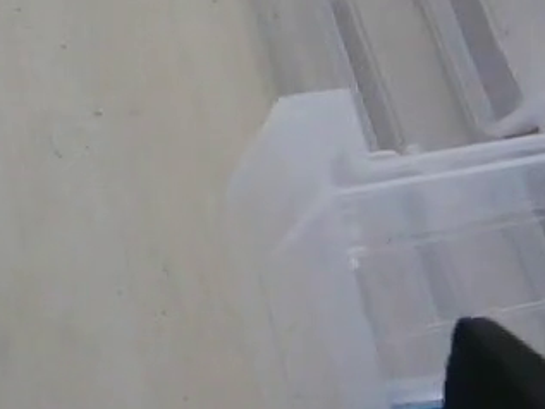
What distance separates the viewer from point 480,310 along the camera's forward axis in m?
0.323

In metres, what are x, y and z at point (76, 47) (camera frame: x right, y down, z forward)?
(-0.097, -0.078, 0.410)

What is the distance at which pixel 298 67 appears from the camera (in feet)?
1.423

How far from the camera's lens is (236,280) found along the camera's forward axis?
1.292ft

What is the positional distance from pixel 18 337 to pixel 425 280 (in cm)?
16.9

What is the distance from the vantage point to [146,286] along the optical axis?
0.379 m

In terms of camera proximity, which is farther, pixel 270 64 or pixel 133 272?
pixel 270 64

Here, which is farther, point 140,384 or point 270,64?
point 270,64

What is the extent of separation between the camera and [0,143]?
1.246ft

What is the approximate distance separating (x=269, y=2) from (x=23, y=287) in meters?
0.197

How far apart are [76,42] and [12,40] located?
0.100 ft

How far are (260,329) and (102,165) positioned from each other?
105 mm

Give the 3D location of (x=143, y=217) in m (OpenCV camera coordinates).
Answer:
(-0.060, 0.006, 0.390)

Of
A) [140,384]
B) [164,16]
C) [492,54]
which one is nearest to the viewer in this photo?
[492,54]

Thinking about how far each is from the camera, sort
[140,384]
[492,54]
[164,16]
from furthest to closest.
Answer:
[164,16], [140,384], [492,54]

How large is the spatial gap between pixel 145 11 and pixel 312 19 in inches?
3.51

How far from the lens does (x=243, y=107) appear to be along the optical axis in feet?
1.410

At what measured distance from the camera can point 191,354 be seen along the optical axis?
375 mm

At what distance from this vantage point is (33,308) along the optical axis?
0.359 m

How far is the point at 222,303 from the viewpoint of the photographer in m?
0.388

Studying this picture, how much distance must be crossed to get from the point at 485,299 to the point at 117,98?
0.645ft

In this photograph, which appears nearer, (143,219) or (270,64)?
(143,219)

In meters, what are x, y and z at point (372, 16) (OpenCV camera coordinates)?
(0.041, -0.078, 0.352)
